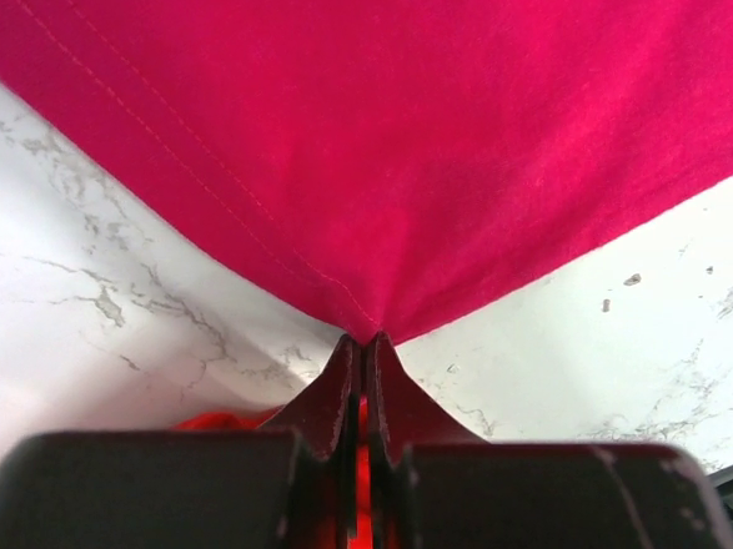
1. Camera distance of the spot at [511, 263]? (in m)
0.141 m.
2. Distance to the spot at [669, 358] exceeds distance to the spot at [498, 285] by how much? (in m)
0.042 m.
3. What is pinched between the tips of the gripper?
A piece of fabric
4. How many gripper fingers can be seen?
Two
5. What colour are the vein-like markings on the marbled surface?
Grey
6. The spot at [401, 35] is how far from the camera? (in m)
0.099 m.
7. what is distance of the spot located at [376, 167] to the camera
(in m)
0.115 m.
